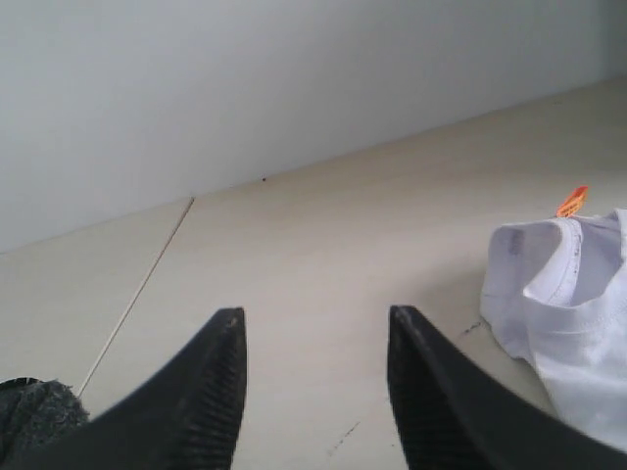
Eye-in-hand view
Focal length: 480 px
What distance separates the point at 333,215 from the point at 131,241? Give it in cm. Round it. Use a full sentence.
Between the point at 333,215 and the point at 131,241, the distance is 33 cm.
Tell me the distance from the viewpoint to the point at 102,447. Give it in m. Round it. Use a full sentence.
The depth of the point at 102,447 is 0.06 m.
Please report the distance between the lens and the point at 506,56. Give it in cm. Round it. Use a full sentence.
The camera sees the point at 506,56 at a depth of 58 cm.
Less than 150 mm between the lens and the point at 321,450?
no
